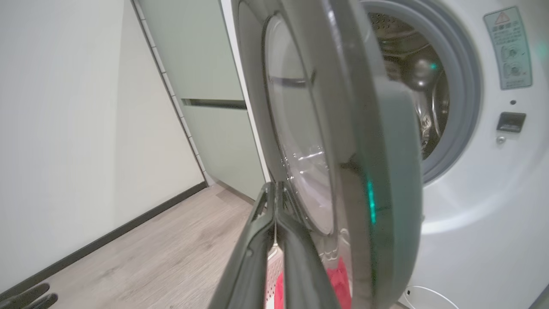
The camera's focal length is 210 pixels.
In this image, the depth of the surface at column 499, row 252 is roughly 292 mm.
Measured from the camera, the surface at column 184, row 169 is 1176 mm away.
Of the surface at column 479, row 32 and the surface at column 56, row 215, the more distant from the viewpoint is the surface at column 56, row 215.
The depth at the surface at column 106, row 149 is 915 mm.
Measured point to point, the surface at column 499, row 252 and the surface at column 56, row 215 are 1396 mm apart.
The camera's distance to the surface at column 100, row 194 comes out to 945 mm.
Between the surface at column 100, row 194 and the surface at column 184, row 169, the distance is 393 mm.
